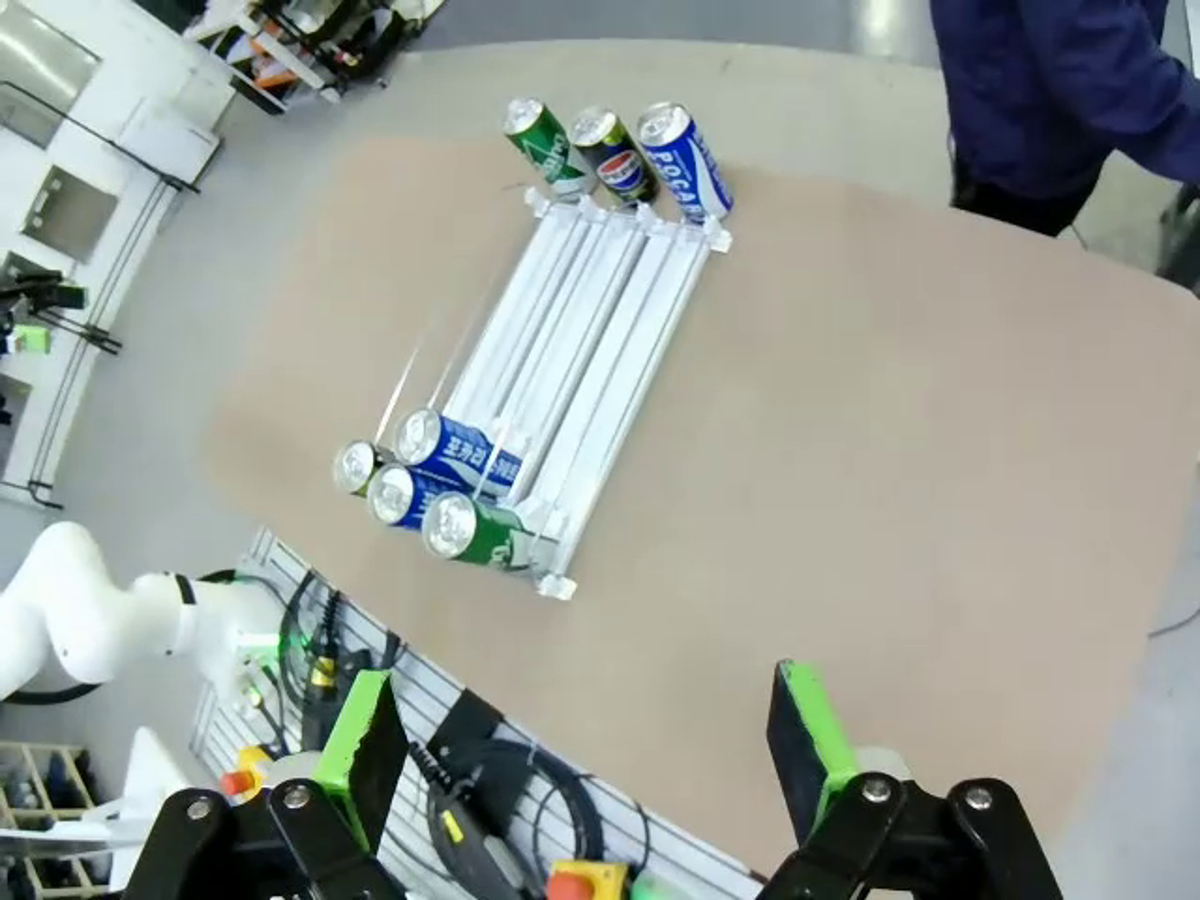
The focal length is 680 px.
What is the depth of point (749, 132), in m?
1.703
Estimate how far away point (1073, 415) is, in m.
0.453
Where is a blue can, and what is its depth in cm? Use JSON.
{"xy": [443, 449], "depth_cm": 54.8}
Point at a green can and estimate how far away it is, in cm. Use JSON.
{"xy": [464, 529], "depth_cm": 50.5}
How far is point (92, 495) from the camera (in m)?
2.954
